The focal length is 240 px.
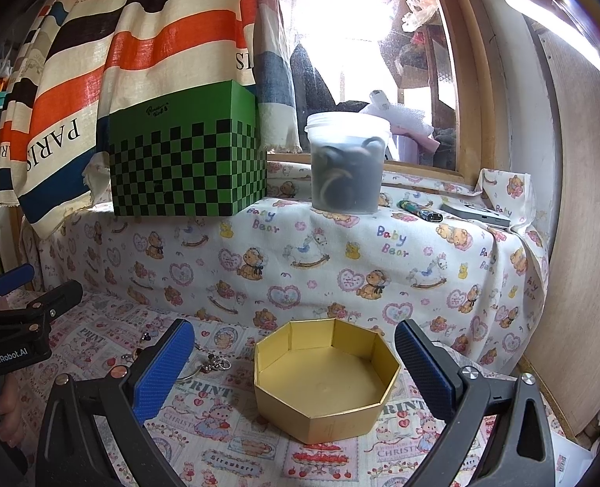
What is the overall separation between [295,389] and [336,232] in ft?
0.505

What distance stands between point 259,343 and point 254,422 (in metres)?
0.073

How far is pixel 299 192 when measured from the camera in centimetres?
33.2

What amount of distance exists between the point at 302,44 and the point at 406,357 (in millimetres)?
734

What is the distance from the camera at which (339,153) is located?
0.740ft

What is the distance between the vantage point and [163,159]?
0.677 feet

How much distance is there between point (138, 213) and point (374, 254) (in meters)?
0.265

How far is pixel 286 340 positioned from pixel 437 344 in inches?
7.54

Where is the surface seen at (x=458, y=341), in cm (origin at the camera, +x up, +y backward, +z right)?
(-12.9, -25.1, 21.3)

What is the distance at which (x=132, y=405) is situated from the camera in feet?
0.146

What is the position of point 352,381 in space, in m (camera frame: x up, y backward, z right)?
(-0.131, -0.198, 0.050)

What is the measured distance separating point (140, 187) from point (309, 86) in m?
0.490

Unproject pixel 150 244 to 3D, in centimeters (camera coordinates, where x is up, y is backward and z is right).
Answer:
(0.0, -26.4, -19.1)

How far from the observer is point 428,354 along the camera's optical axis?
7.6 cm

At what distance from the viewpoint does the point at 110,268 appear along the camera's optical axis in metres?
0.288

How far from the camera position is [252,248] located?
0.818 feet

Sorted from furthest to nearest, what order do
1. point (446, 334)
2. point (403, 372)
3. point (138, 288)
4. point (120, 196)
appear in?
point (138, 288)
point (446, 334)
point (120, 196)
point (403, 372)

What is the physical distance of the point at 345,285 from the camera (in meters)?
0.250

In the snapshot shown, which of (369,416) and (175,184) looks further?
(175,184)

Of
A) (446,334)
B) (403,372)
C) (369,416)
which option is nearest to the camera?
(369,416)

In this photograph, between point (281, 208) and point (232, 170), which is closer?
point (232, 170)

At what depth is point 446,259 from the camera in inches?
8.58

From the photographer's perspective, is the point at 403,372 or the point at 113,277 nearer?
the point at 403,372
